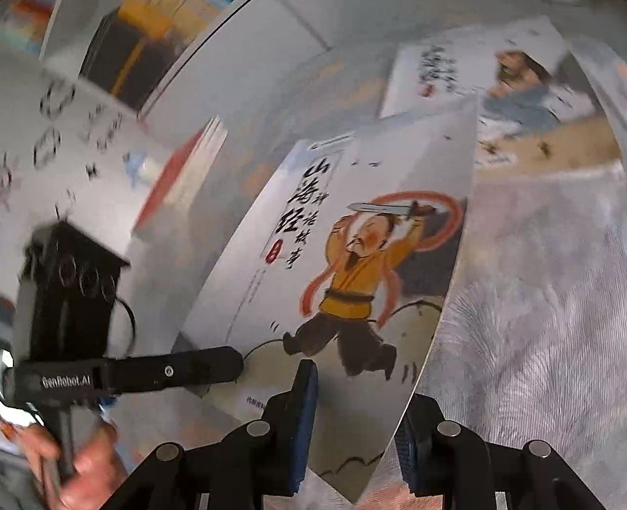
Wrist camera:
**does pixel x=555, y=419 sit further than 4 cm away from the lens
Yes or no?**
Yes

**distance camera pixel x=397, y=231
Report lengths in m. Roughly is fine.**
0.14

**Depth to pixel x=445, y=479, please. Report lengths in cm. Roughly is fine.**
6

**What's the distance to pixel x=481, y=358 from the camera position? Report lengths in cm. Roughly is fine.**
11

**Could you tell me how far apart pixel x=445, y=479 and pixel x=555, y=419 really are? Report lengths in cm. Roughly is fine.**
6

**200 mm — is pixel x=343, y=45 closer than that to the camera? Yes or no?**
No

